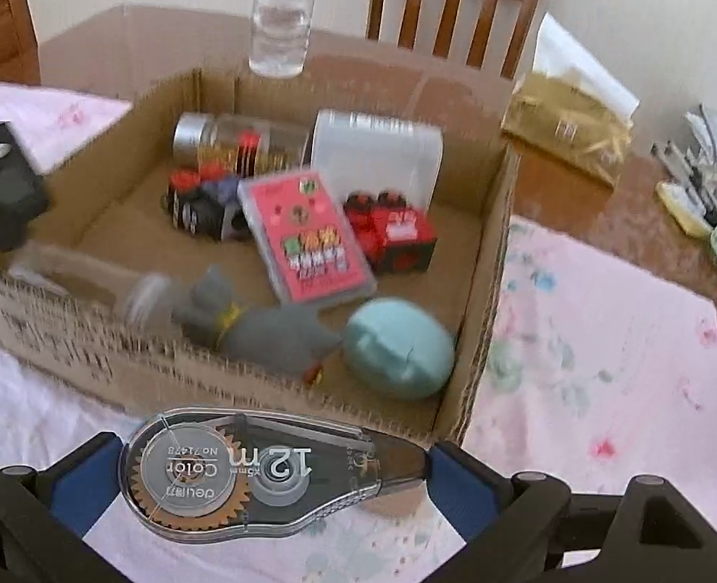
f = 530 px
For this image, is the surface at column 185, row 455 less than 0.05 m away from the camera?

no

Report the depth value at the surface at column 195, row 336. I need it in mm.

245 mm

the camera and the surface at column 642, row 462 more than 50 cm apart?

no

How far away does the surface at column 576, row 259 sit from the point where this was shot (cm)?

40.3 cm

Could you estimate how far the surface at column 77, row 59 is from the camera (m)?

0.532 m

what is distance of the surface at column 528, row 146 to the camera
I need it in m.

0.520 m

